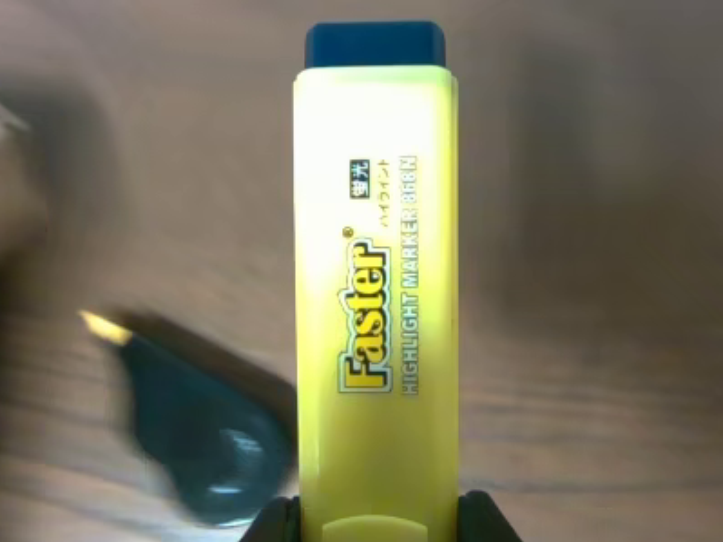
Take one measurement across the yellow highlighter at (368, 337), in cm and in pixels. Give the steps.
Real span ~ 2.1 cm
Opposite edges: (297, 338), (457, 336)
Span in pixels = sqrt((457 - 297)**2 + (338 - 336)**2) = 160 px
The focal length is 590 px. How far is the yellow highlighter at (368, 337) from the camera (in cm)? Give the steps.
Depth = focal length * real span / span in pixels = 590 * 2.1 / 160 = 7.7 cm
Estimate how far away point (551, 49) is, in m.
0.24
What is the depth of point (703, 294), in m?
0.23
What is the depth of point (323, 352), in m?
0.08
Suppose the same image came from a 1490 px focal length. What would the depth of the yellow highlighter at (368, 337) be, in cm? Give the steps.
Depth = focal length * real span / span in pixels = 1490 * 2.1 / 160 = 19.6 cm
